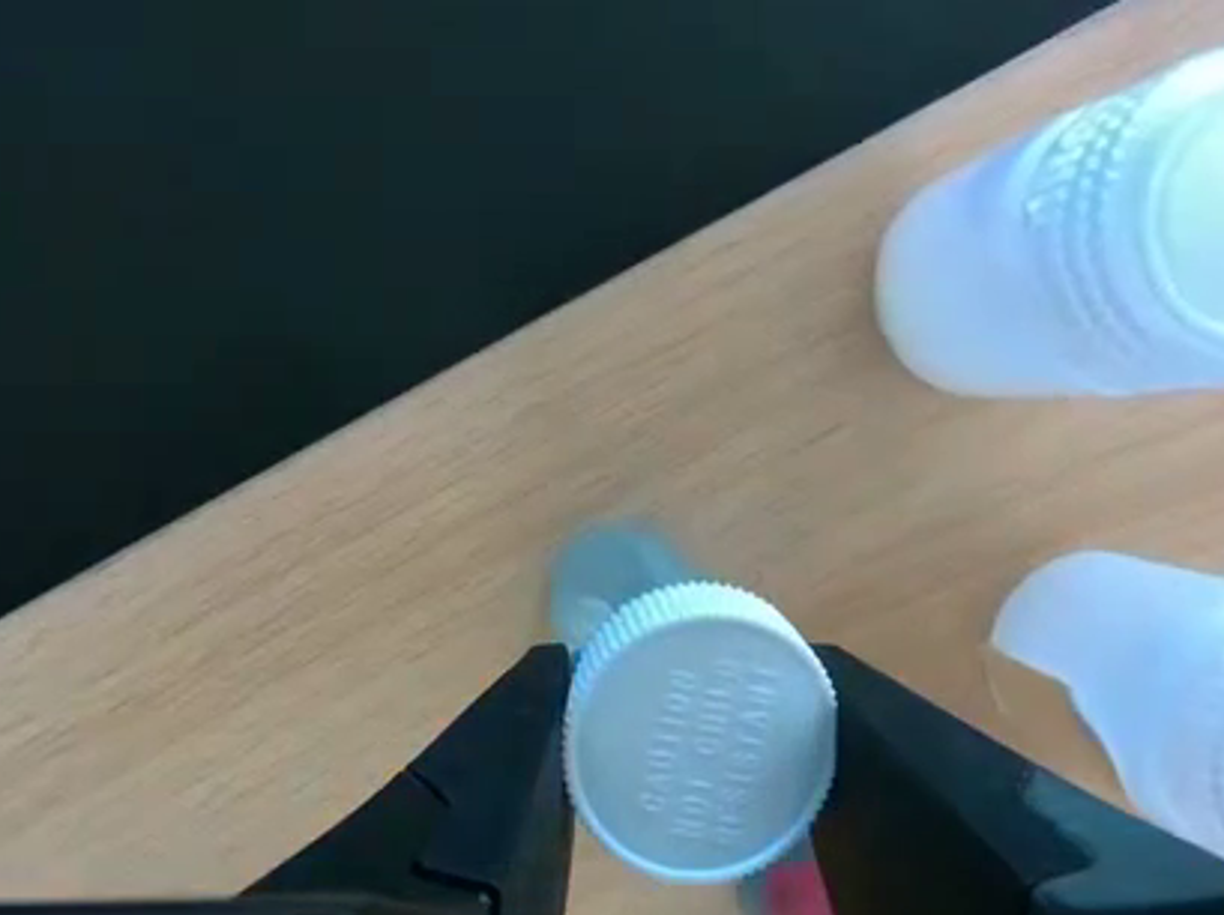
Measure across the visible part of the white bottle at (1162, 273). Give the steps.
Real size ≈ 3.1 cm
Opposite edges: (1089, 106), (1213, 388)
Size in pixels = √((1213 - 1089)² + (388 - 106)²) = 308 px
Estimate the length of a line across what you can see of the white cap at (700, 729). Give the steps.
Real size ≈ 2.8 cm
Opposite edges: (700, 584), (700, 880)
Size in pixels = 880 - 584 = 296 px
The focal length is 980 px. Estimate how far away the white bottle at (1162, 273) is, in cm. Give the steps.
Distance = focal length · real size / size in pixels = 980 · 3.1 / 308 = 9.9 cm
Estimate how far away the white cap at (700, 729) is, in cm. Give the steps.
Distance = focal length · real size / size in pixels = 980 · 2.8 / 296 = 9.3 cm
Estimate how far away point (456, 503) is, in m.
0.146
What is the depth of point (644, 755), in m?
0.091
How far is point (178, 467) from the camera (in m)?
0.184
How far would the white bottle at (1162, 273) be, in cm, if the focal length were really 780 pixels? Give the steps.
Distance = focal length · real size / size in pixels = 780 · 3.1 / 308 = 7.9 cm
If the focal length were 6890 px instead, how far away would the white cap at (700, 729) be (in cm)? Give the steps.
Distance = focal length · real size / size in pixels = 6890 · 2.8 / 296 = 65.2 cm
